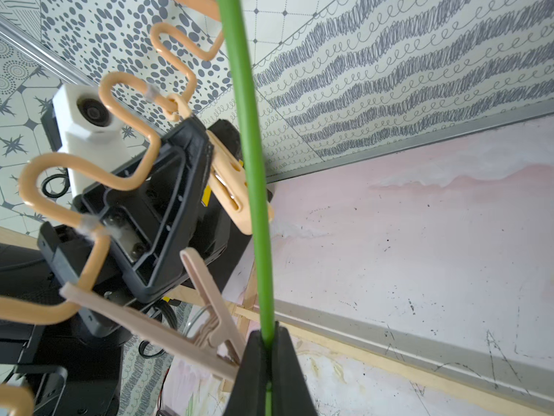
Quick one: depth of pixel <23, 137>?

roughly 52.7 cm

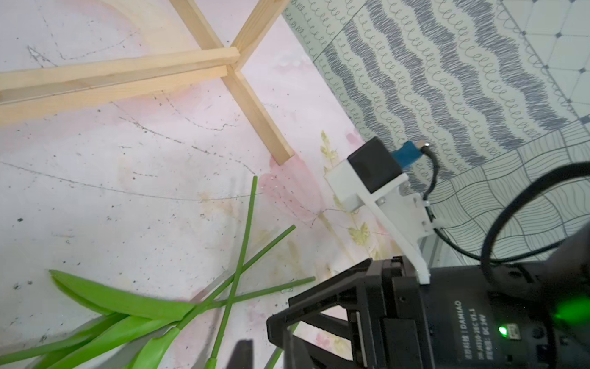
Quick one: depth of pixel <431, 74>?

roughly 55.4 cm

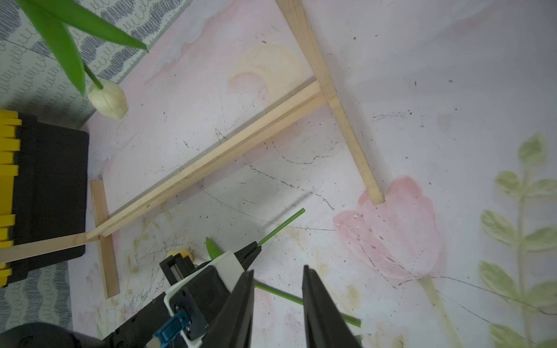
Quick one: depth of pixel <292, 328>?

roughly 26.1 cm

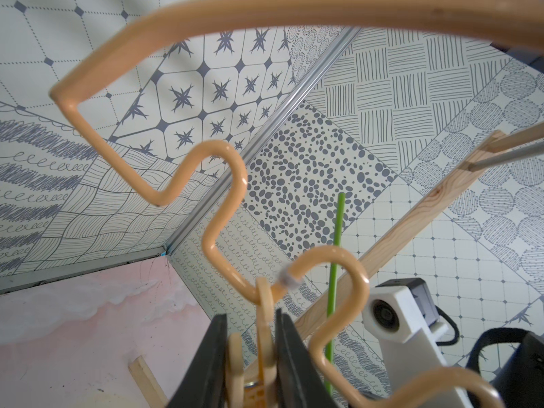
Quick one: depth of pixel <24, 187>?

roughly 26.6 cm

